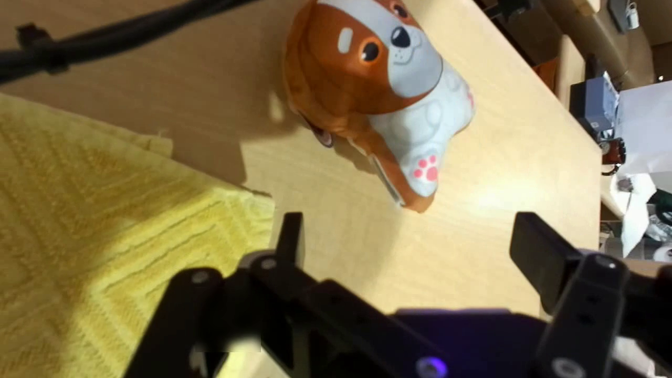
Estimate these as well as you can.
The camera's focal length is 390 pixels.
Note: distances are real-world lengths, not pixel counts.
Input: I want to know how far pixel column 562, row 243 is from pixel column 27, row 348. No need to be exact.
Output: 20 centimetres
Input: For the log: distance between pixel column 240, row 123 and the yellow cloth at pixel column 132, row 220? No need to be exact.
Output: 7 centimetres
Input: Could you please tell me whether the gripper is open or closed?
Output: It is open.
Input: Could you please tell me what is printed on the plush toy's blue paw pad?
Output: The paw pad is pink, not blue.
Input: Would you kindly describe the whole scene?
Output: A black gripper reaches over a light wooden table where a brown and white dog-shaped plush toy is lying. A textured yellow cloth covers the left side, and a black cable crosses the upper left corner. Beyond the table's edge on the right, there is a blurry clutter of assorted items.
